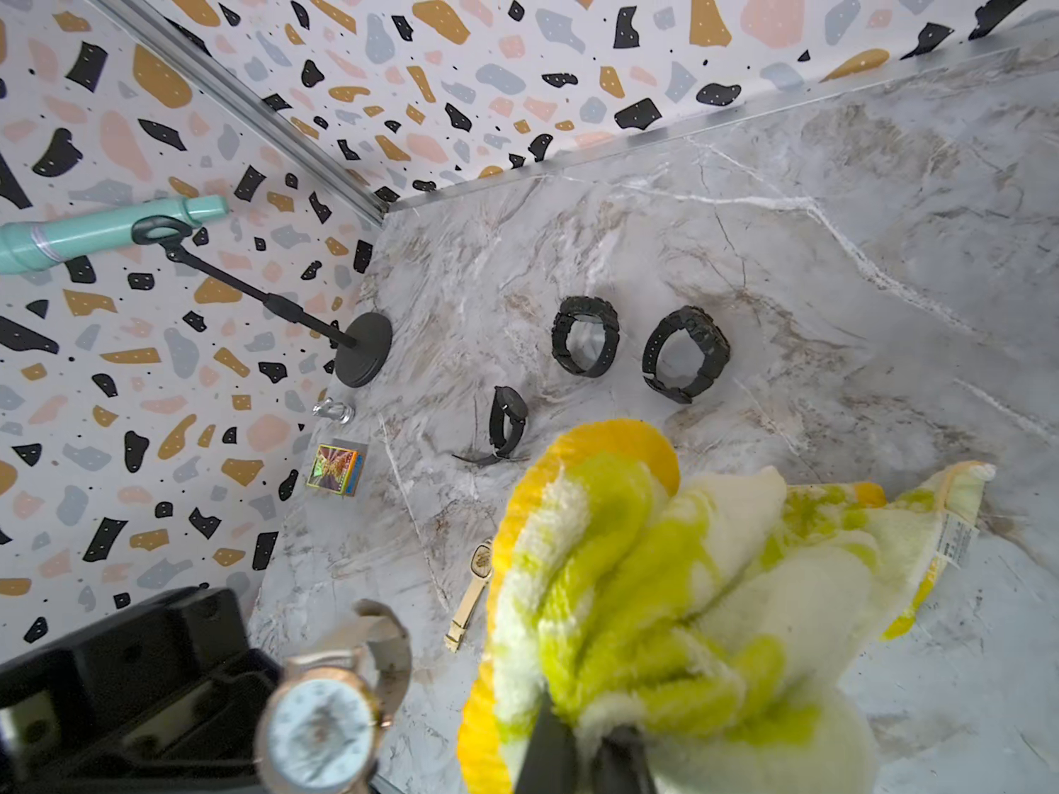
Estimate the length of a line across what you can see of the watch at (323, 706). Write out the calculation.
Real size ≈ 3.1 cm
Endpoints: (275, 690), (387, 728)
Size in pixels = √((387 − 275)² + (728 − 690)²) = 118 px
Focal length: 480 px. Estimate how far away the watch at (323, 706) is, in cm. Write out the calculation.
Depth = focal length × real size / size in pixels = 480 × 3.1 / 118 = 12.6 cm
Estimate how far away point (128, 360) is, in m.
0.623
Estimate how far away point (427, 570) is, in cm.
54.8
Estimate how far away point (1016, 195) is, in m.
0.362
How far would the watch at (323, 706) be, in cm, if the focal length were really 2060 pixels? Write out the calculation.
Depth = focal length × real size / size in pixels = 2060 × 3.1 / 118 = 54.1 cm
